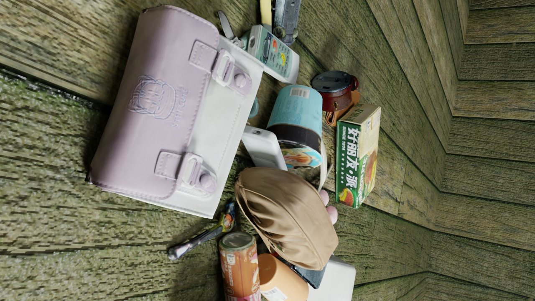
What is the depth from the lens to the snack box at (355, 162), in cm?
93.1
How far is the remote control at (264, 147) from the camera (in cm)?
59.7
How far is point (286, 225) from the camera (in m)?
0.566
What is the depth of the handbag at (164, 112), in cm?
42.8
